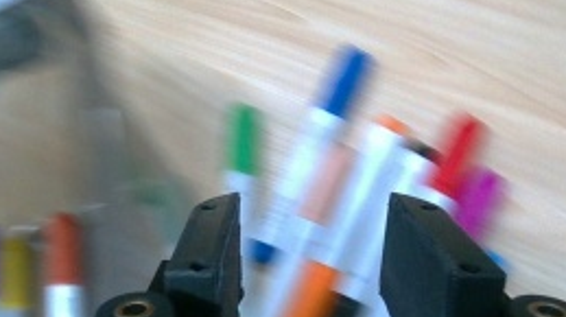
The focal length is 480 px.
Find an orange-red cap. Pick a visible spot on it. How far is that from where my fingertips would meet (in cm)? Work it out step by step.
Where the fingertips would meet: at (303, 241), depth ~ 11.2 cm
Orange-red cap: at (62, 230), depth ~ 29.1 cm
Ahead = object depth - fingertip depth = 29.1 - 11.2 = 17.9 cm
Right of the fingertips ~ -13.4 cm
Down from the fingertips ~ 0.4 cm
Straight-line distance = sqrt(ahead**2 + right**2 + down**2) = sqrt(17.9**2 + (-13.4)**2 + 0.4**2) = 22.4 cm
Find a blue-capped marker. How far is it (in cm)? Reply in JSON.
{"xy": [322, 130], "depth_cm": 26.0}
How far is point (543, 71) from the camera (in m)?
0.253
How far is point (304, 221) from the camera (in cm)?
24.3
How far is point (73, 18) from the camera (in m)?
0.185
